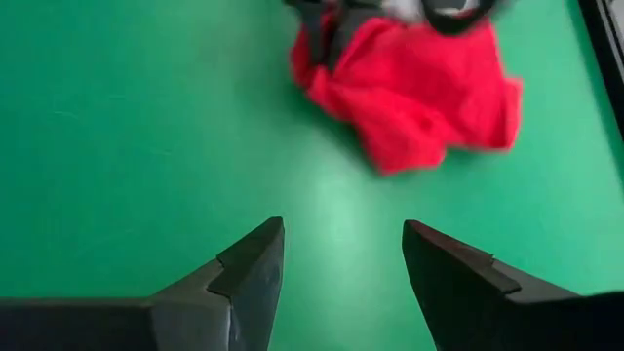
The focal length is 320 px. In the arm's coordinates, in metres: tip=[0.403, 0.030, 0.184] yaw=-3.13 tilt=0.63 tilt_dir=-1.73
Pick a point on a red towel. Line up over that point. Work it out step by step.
Red towel: pixel (414, 88)
Where the gripper would land: (306, 249)
Offset right in the picture ≈ 0.091 m
Offset up in the picture ≈ 0.135 m
Picture right, in the arm's axes = (cos(yaw), sin(yaw)) = (cos(-3.13), sin(-3.13)) = (-1.000, -0.012)
Picture up, in the arm's axes = (-sin(yaw), cos(yaw)) = (0.012, -1.000)
Move = offset right × picture right + offset up × picture up = 0.091 × (-1.000, -0.012) + 0.135 × (0.012, -1.000) = (-0.089, -0.136) m
Target = tip + move = (0.403, 0.030) + (-0.089, -0.136) = (0.314, -0.106) m
Distance to move = √((-0.089)² + (-0.136)²) = 0.163 m
Lined up before moving (within 0.02 m)? 0.163 ≥ 0.02, so no
